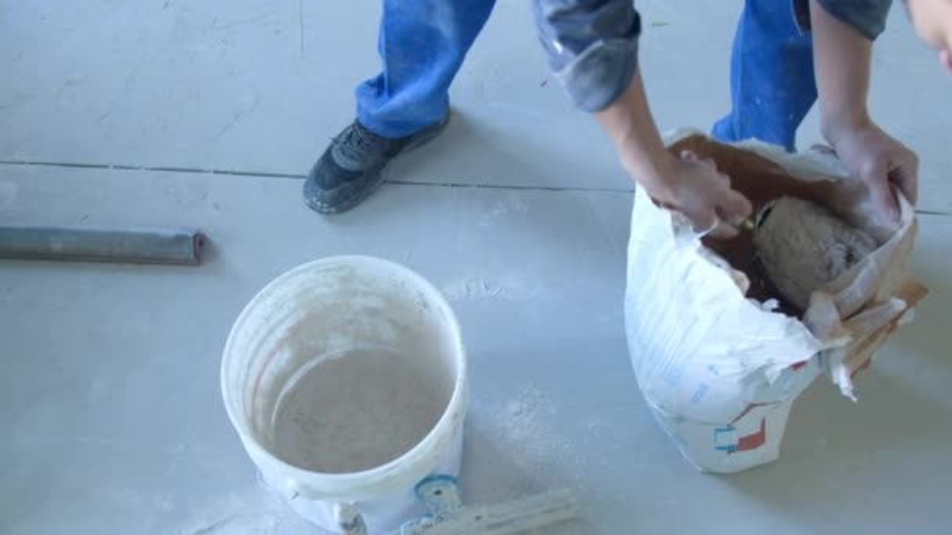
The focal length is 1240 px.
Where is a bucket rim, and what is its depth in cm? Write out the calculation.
Position in the image: (392, 468)
Edges: (345, 255), (370, 496)
Size in the image = √((370 − 345)² + (496 − 255)²) = 242 px
Physical size ≈ 30.0 cm
Distance from the camera = focal length × physical size / size in the image = 1240 × 30.0 / 242 = 153.7 cm
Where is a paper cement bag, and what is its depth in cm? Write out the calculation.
Position in the image: (741, 323)
Edges: (669, 432), (844, 172)
Size in the image = √((844 − 669)² + (432 − 172)²) = 313 px
Physical size ≈ 39.9 cm
Distance from the camera = focal length × physical size / size in the image = 1240 × 39.9 / 313 = 158.1 cm
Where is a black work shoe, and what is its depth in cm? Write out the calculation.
Position in the image: (357, 166)
Edges: (304, 201), (448, 113)
Size in the image = √((448 − 304)² + (201 − 113)²) = 169 px
Physical size ≈ 28.2 cm
Distance from the camera = focal length × physical size / size in the image = 1240 × 28.2 / 169 = 206.9 cm
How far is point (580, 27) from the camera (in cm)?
136.5
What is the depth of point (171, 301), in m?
1.97
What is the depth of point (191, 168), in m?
2.14
